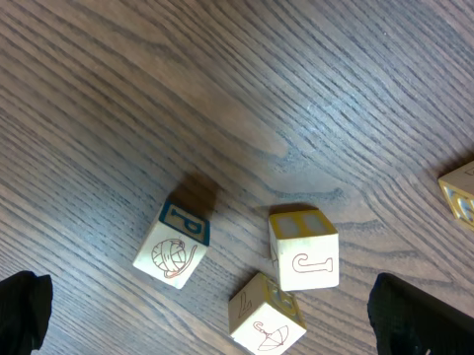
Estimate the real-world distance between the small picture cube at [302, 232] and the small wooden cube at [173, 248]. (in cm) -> Around 6.6 cm, point to point.
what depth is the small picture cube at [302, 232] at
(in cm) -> It's roughly 16.1 cm from the lens.
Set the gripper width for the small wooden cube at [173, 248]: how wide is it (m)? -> Probably around 0.029 m.
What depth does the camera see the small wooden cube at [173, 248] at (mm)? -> The small wooden cube at [173, 248] sits about 162 mm away.
